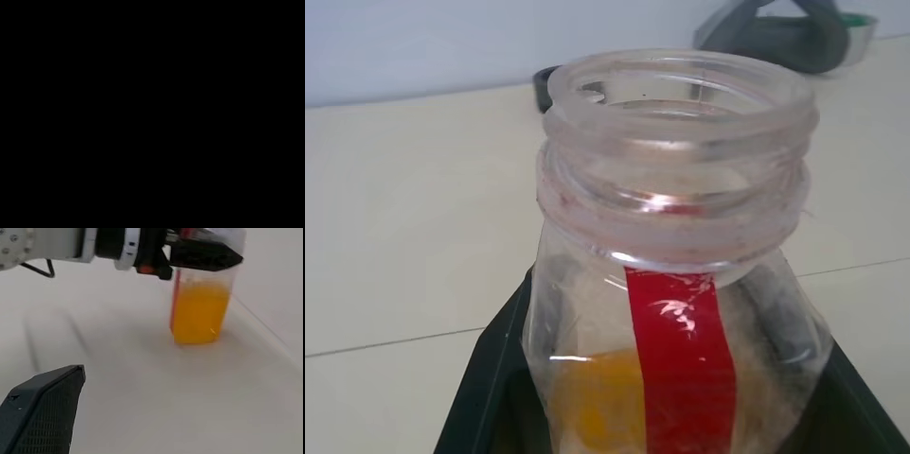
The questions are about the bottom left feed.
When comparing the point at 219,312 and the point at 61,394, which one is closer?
the point at 61,394

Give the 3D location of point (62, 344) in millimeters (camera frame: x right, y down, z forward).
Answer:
(-96, 4, 392)

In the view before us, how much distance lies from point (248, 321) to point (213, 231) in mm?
155

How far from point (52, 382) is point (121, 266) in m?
0.255

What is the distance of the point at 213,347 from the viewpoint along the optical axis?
391 mm

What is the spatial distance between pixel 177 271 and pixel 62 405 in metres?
0.272

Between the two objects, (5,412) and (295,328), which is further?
(295,328)

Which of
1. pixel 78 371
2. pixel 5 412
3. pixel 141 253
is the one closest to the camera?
pixel 5 412

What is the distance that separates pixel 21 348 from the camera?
1.259ft

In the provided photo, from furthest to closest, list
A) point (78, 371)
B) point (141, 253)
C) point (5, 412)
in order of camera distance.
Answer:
point (141, 253) > point (78, 371) > point (5, 412)

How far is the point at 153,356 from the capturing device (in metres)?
0.378

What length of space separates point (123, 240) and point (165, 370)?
5.26 inches

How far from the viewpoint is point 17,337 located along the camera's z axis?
0.400 m

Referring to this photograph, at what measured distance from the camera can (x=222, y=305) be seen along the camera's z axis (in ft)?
1.221

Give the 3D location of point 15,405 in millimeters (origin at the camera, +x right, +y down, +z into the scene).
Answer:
(-28, 13, 74)

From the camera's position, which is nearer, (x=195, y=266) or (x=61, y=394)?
(x=61, y=394)

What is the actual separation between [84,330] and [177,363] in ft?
0.381

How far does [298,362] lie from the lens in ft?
1.228

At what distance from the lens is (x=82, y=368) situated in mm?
105

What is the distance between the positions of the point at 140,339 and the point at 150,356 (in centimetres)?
3.1

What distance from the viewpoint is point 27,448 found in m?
0.067

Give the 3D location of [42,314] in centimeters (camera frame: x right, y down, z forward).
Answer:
(-13.1, -3.2, 43.8)

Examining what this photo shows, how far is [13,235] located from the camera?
0.274m
